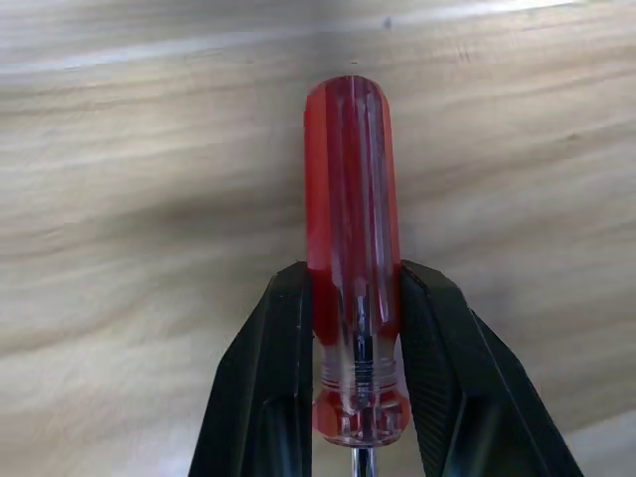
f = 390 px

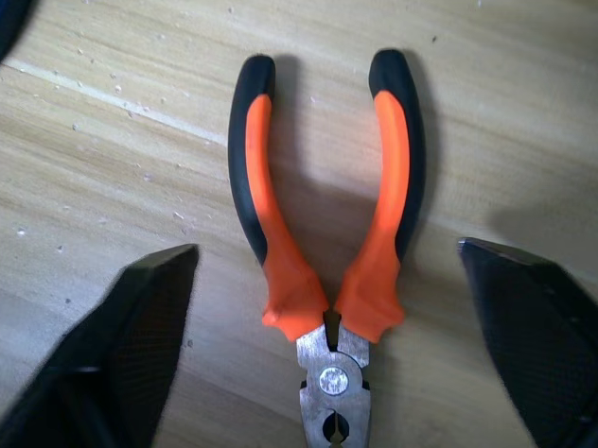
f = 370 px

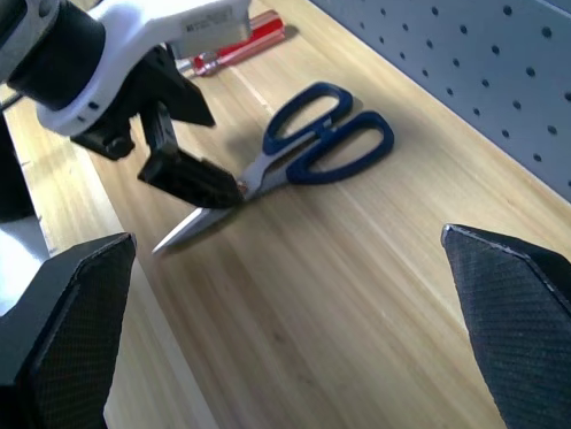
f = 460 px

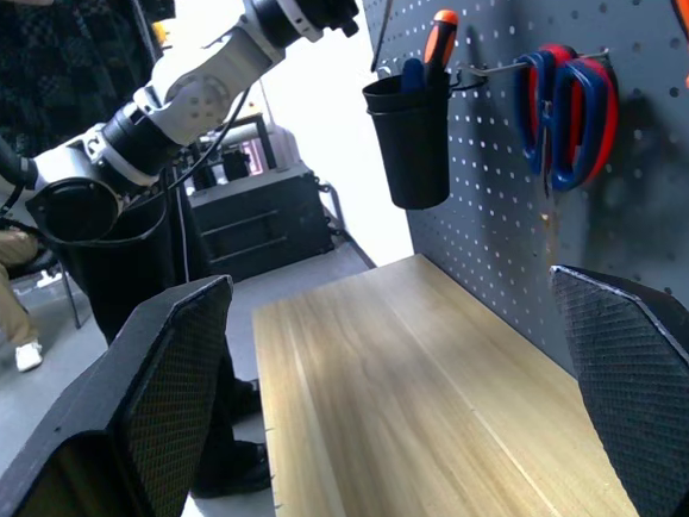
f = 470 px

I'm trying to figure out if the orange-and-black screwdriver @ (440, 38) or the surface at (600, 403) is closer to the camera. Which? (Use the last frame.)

The surface at (600, 403).

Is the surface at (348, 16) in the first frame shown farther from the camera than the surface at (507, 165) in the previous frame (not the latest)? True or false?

False.

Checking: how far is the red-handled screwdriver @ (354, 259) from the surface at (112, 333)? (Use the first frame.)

68 mm.

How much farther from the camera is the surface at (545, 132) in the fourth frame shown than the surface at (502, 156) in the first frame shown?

185 mm.

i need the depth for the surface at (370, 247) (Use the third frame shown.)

267 mm.

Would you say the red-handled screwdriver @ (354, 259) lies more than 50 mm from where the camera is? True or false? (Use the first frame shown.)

True.

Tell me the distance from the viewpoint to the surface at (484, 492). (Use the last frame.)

340 mm.

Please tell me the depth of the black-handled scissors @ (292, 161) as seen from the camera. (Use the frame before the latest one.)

306 mm.

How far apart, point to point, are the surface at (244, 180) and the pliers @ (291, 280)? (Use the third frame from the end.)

34 mm.

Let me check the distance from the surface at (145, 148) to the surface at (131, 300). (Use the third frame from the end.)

78 mm.

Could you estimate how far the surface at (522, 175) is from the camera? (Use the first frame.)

120 mm.

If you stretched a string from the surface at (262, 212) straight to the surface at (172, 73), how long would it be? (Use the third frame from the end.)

62 mm.

